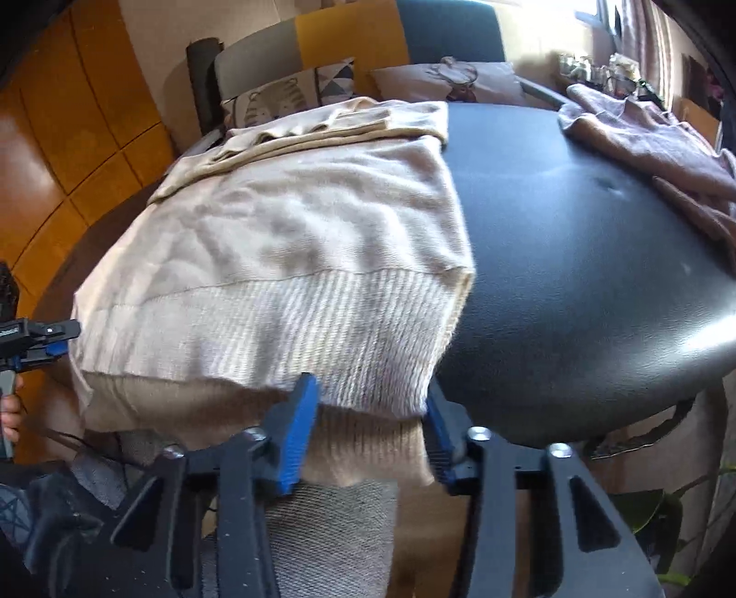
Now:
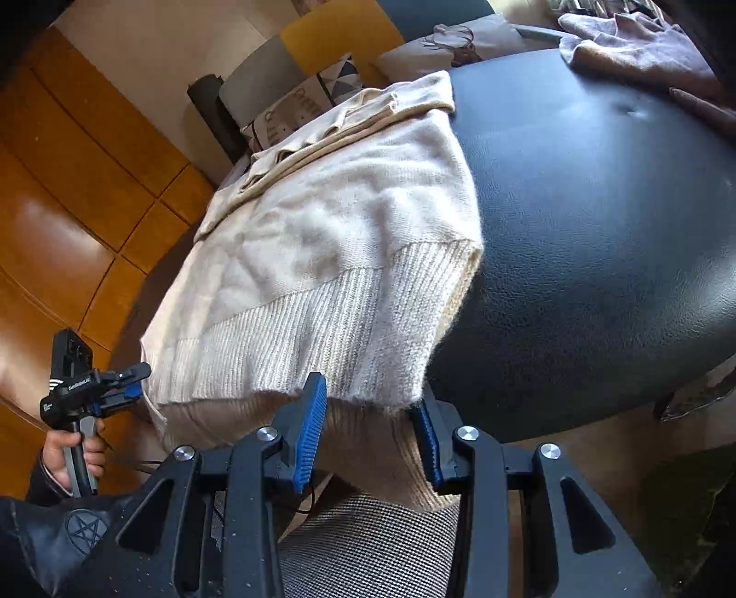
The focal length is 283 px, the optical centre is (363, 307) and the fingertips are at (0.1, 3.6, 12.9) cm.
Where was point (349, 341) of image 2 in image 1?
[324, 341]
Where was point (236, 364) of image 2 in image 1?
[181, 343]
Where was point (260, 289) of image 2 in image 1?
[219, 268]
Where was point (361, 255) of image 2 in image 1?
[340, 258]
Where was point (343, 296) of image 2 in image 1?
[320, 295]
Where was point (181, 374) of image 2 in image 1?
[113, 342]
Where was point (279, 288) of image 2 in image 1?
[242, 271]
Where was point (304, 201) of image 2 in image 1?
[279, 189]
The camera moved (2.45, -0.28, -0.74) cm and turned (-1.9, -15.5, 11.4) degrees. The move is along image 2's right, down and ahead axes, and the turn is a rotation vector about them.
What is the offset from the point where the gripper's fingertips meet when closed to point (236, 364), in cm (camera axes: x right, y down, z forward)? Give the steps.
Same point in image 1: (181, 343)
Lens distortion: too large to triangulate
Depth by eye ≈ 18.4 cm
Right of the camera ≈ -9.1 cm
Down from the camera ≈ 4.1 cm
Offset = (right, down, depth) − fingertips = (-9.1, 4.1, 18.4) − (0.1, 3.6, 12.9) = (-9.2, 0.5, 5.5) cm
Would closing now pinch that exact spot? no
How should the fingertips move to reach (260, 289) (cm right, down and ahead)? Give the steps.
Same point in image 1: (219, 268)
Lens distortion: too large to triangulate
Depth by eye ≈ 21.7 cm
Right of the camera ≈ -8.3 cm
Down from the camera ≈ -1.4 cm
Offset = (right, down, depth) − fingertips = (-8.3, -1.4, 21.7) − (0.1, 3.6, 12.9) = (-8.4, -5.0, 8.8) cm
Would closing now pinch that exact spot? no
